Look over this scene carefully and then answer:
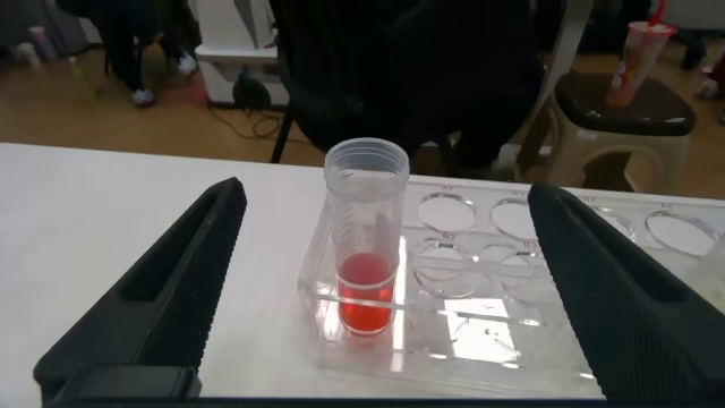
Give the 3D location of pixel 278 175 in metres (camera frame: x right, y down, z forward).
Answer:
(-0.072, -0.029, 0.325)

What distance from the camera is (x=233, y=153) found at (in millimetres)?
1642

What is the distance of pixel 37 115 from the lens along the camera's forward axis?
1.958 metres

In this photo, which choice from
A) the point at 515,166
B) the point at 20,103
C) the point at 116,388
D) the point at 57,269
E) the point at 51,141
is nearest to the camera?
the point at 116,388

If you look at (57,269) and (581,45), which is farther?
(581,45)

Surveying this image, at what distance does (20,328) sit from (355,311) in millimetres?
214

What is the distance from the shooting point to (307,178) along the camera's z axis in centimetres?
32.2

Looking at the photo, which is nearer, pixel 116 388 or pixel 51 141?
pixel 116 388

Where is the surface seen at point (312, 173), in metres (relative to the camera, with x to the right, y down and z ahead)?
(-0.042, -0.030, 0.326)

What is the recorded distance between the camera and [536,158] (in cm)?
126.9

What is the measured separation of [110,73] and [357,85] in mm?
2370

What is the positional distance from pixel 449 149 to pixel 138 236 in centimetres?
81.7

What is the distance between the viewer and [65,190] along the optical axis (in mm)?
317

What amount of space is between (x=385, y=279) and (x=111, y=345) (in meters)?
0.101

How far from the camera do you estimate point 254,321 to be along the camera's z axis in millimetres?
220

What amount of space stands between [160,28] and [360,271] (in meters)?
2.246

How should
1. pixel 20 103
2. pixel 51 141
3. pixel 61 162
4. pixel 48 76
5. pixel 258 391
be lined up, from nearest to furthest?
pixel 258 391, pixel 61 162, pixel 51 141, pixel 20 103, pixel 48 76

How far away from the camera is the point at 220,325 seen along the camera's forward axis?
21.9 centimetres

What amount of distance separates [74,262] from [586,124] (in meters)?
1.027

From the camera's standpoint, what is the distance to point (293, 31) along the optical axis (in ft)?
2.708

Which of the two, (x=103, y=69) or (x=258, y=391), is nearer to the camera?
(x=258, y=391)

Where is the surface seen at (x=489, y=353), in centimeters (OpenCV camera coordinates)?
(7.2, 8.0, 20.2)

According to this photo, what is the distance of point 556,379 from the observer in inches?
7.47
